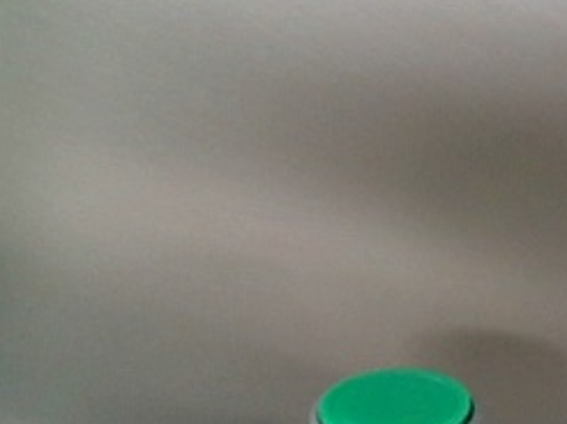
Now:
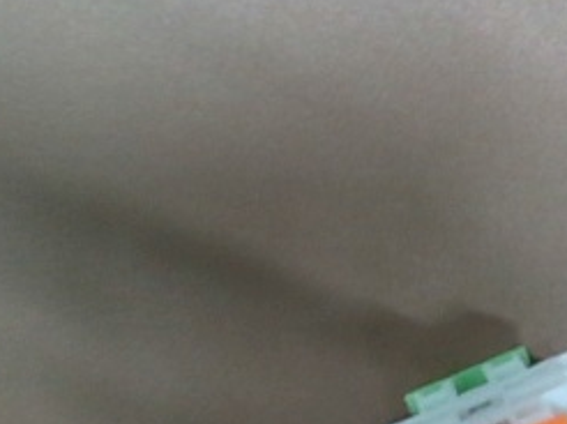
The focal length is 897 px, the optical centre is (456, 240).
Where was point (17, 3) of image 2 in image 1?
out of view
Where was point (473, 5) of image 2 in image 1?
out of view
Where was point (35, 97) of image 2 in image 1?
out of view
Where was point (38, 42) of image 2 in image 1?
out of view
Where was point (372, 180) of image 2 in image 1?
out of view
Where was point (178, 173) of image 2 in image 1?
out of view
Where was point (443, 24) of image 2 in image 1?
out of view
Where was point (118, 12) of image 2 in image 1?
out of view
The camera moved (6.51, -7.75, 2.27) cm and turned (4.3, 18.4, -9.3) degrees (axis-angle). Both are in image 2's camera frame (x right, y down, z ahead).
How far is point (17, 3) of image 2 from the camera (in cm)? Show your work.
In image 1: out of view, so can't triangulate
Depth ≈ 13.4 cm
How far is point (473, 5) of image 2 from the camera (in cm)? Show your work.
In image 1: out of view, so can't triangulate
Depth ≈ 14.7 cm
